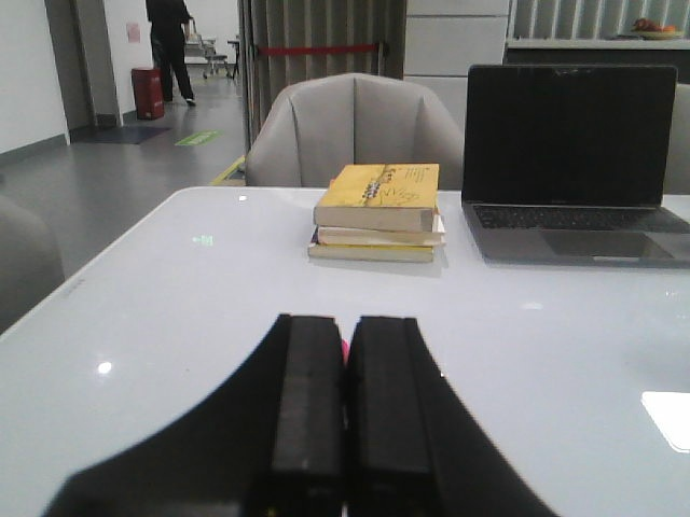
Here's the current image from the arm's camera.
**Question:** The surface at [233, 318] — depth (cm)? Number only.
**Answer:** 51.8

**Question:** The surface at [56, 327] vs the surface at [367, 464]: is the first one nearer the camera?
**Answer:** Nope

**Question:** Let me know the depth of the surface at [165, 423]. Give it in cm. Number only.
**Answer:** 38.1

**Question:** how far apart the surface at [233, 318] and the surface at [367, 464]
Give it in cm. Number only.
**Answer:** 46.3

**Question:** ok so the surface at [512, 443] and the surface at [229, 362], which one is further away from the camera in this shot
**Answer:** surface at [229, 362]

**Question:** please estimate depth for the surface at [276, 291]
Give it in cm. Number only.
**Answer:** 57.1

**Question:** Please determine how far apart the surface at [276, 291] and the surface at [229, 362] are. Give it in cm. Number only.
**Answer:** 13.3

